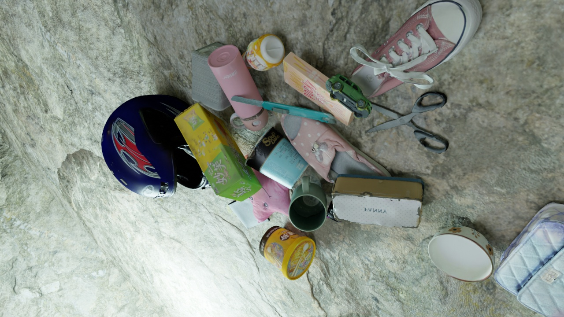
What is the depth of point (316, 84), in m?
0.739
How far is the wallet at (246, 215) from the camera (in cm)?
117.4
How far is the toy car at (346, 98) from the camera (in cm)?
67.5
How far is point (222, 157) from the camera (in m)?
0.897
